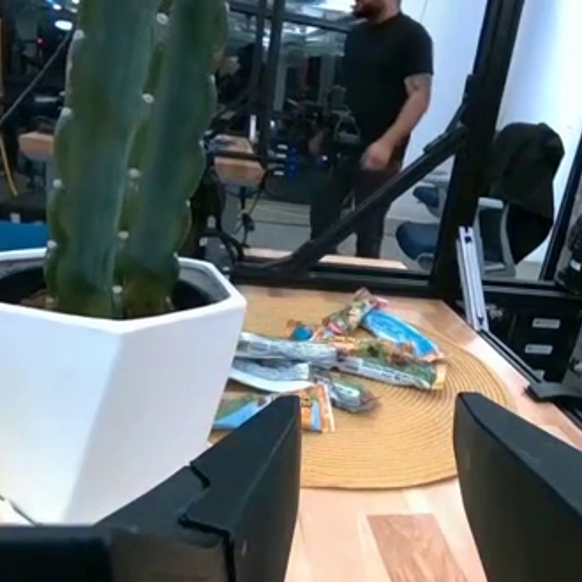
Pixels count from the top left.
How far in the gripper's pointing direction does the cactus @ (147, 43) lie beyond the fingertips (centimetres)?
17.0 centimetres.

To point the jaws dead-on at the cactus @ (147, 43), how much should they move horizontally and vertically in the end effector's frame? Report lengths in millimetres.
Left by 88 millimetres, then up by 85 millimetres.

